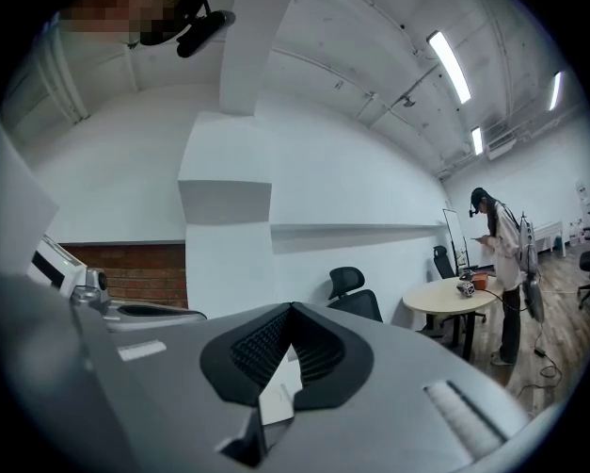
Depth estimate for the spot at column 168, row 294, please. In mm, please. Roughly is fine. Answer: 611 millimetres
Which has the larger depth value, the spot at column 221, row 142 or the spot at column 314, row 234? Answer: the spot at column 314, row 234
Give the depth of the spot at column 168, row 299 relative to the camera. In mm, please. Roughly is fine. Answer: 605 millimetres
